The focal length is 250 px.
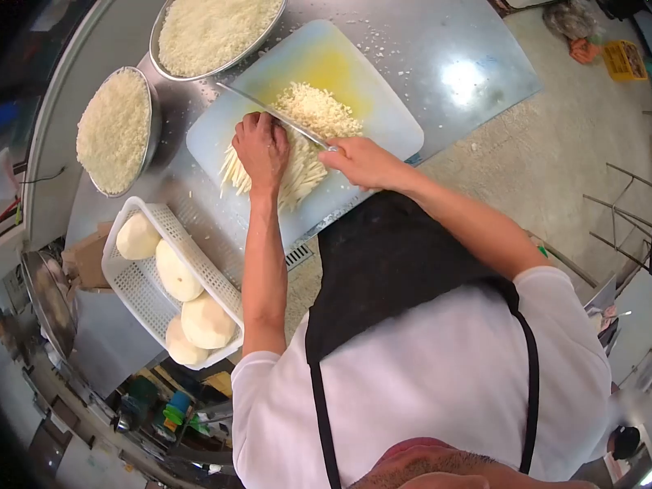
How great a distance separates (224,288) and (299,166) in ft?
1.090

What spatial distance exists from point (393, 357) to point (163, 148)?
25.79 inches

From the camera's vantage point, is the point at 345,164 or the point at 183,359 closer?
the point at 345,164

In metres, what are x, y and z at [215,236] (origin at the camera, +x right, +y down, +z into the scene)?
(-0.274, -0.019, 0.577)

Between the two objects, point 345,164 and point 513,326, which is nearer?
point 513,326

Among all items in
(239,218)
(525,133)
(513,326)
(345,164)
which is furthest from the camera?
(525,133)

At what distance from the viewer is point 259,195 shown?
1.310 ft

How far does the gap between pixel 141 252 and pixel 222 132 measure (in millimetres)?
350

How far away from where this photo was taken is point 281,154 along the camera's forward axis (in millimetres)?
389

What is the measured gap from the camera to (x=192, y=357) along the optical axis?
1.888ft

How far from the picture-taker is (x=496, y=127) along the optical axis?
1159 millimetres

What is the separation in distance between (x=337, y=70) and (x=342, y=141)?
17.6 cm

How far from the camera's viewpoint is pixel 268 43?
39.4cm

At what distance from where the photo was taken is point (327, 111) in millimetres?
397

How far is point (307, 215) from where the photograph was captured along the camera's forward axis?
1.633 feet

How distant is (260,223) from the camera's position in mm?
396

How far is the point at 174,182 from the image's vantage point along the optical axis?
1.784 feet

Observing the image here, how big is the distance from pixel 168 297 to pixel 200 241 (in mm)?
272

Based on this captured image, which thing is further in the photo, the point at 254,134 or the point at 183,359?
the point at 183,359

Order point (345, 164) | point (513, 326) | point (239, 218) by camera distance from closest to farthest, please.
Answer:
point (513, 326)
point (345, 164)
point (239, 218)

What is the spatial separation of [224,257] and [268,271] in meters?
0.255

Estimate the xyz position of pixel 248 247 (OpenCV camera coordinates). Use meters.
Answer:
(-0.130, 0.004, 0.407)

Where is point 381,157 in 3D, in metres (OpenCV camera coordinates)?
(0.073, -0.117, 0.320)
